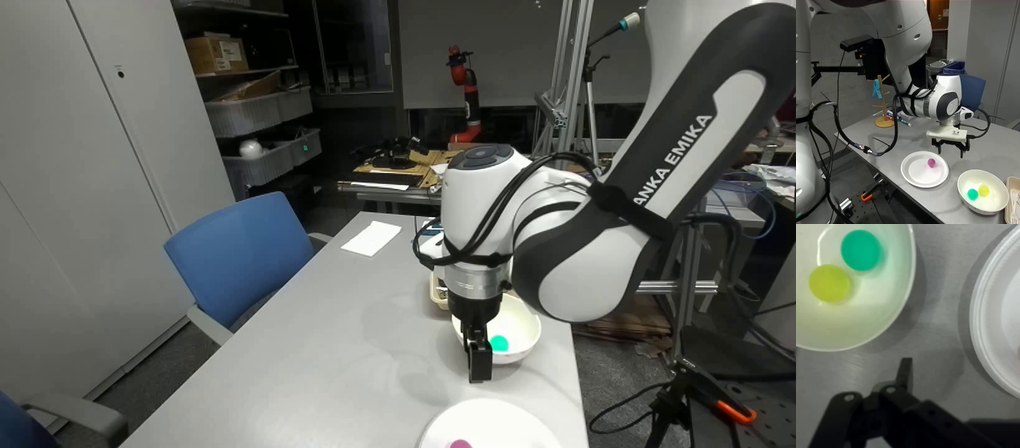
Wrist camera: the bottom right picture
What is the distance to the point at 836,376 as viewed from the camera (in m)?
0.342

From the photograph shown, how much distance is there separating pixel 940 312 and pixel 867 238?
11.4 cm

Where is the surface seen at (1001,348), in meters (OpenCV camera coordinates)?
(0.109, 0.015, 0.270)

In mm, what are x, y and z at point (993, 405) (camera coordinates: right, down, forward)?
(115, 93, 313)

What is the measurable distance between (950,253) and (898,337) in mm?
120

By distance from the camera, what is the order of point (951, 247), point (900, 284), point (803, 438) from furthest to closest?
point (803, 438) > point (951, 247) > point (900, 284)

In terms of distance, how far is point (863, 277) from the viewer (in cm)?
27.8

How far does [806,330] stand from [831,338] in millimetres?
29

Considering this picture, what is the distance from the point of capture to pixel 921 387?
0.323 metres

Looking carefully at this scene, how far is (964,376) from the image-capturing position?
0.306 m

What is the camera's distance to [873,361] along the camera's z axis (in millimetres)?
323

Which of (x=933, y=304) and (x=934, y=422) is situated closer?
(x=934, y=422)

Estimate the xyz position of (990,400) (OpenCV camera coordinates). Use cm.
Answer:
(11.1, 8.6, 31.1)

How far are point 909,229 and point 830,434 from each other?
15.8 centimetres

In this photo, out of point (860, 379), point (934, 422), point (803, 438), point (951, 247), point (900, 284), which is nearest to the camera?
point (934, 422)

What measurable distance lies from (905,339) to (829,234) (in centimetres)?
14.6

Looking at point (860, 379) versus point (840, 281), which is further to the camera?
point (860, 379)

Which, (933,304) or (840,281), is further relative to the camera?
(933,304)

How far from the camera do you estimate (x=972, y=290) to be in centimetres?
27.0

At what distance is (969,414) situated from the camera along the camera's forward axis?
0.324 meters

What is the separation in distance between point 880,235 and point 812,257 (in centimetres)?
8.2

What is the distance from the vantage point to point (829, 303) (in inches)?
11.01

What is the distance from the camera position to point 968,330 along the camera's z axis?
0.286 meters
